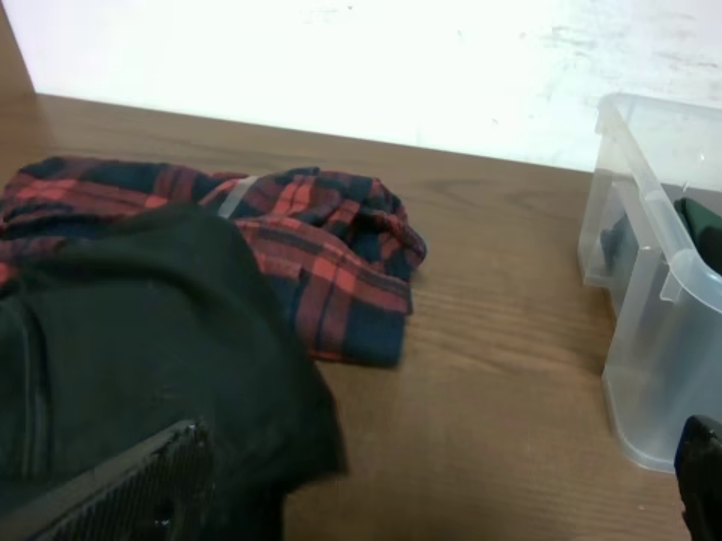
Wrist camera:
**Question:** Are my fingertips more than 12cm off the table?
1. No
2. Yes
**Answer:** 2.

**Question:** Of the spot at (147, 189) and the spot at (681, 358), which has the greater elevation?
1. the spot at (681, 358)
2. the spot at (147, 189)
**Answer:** 1.

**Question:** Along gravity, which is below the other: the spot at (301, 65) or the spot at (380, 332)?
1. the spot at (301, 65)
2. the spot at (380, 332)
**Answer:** 2.

